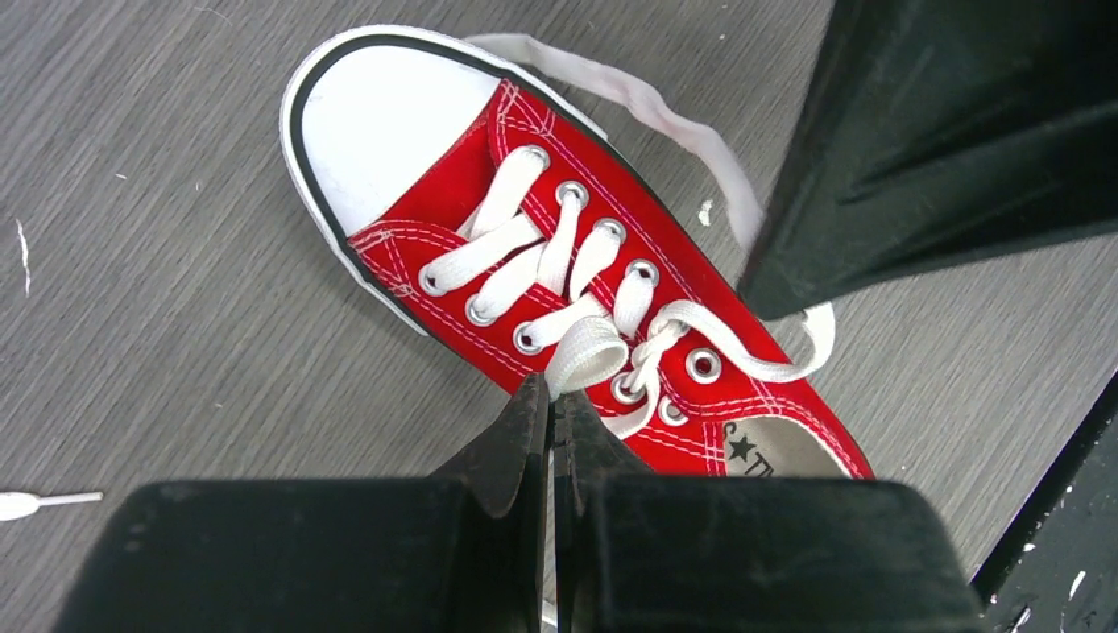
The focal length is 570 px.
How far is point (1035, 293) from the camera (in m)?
0.24
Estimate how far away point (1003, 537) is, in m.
0.25
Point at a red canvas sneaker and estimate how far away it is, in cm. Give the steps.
Position in the image: (499, 227)
Edge pixels: (304, 61), (811, 389)
Apparent size = √((811 − 304)² + (389 − 61)²) = 604 px
Physical size ≈ 17.4 cm
Distance from the camera = focal length × physical size ÷ apparent size = 570 × 17.4 ÷ 604 = 16.4 cm
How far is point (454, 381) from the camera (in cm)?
21.2
